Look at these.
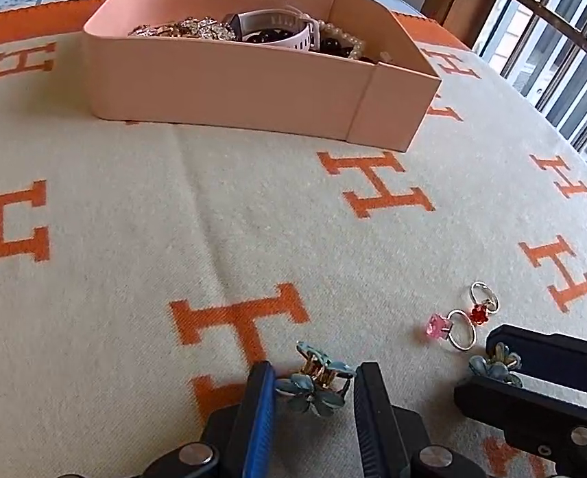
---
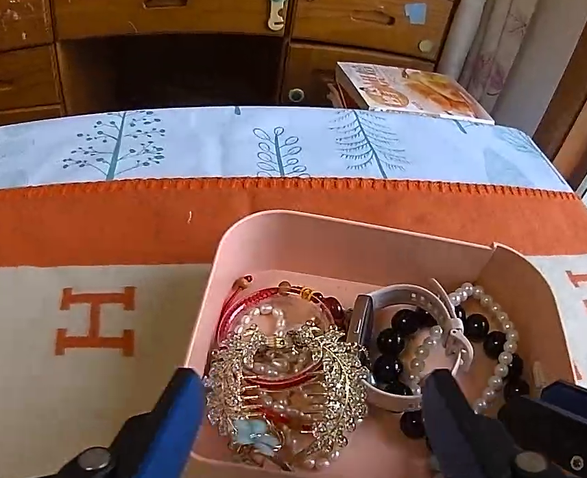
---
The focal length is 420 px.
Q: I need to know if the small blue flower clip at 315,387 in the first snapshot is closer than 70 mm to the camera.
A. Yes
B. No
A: B
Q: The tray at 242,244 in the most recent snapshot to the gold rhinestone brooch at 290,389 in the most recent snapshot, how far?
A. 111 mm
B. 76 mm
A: B
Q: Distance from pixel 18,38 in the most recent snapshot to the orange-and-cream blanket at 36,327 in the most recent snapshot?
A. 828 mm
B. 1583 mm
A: A
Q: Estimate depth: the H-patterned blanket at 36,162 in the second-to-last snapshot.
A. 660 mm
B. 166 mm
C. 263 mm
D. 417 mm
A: B
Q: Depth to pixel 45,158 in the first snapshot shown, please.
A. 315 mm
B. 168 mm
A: B
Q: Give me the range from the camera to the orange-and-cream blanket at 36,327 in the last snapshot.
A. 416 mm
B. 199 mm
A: B
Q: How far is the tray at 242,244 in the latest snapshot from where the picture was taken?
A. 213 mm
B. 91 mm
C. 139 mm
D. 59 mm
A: A
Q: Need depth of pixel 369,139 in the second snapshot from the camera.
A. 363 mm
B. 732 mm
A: A
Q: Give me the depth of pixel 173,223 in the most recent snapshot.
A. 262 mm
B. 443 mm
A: A
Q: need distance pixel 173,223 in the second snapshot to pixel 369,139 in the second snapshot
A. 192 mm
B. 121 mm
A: A
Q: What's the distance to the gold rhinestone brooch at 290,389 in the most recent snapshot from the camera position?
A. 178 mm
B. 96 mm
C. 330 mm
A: A
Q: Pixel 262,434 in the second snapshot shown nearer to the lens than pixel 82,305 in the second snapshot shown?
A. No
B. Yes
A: B
